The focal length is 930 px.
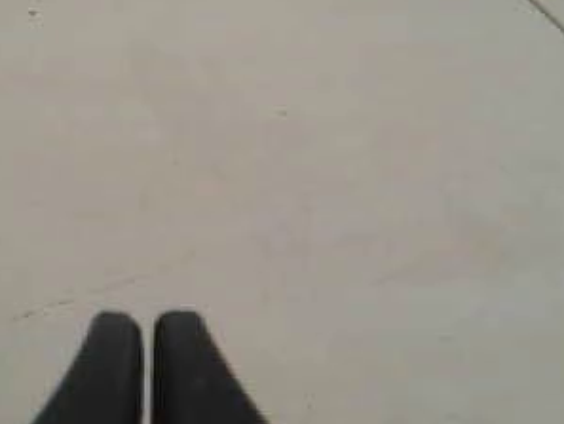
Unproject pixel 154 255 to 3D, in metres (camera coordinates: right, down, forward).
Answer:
(-0.050, 0.017, 0.366)

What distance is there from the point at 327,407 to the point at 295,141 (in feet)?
0.493

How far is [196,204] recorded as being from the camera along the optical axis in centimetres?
39.2

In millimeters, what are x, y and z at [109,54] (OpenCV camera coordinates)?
(-89, -82, 475)

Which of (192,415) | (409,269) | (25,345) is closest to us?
(192,415)

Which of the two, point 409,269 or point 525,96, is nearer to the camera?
point 409,269

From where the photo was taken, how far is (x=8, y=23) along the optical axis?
19.12 inches

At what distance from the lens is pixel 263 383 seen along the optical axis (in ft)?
1.071

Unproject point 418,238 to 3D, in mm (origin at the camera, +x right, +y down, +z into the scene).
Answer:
(55, 10, 397)

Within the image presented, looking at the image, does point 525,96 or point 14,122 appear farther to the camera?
point 525,96

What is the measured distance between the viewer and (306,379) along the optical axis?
1.086ft

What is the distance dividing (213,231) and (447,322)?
9.5 centimetres

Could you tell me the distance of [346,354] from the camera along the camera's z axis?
1.123 ft

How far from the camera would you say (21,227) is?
366mm

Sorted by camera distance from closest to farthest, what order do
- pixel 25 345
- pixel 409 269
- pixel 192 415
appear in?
pixel 192 415 → pixel 25 345 → pixel 409 269

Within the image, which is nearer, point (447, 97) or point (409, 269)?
point (409, 269)

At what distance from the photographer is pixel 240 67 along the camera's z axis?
0.481m

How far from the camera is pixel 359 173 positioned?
1.395ft

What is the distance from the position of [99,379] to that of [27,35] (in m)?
0.415

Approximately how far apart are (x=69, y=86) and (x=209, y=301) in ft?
0.508

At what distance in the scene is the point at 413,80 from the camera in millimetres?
493

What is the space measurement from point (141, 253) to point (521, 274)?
5.84 inches

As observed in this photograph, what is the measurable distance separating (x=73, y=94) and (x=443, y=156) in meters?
0.177
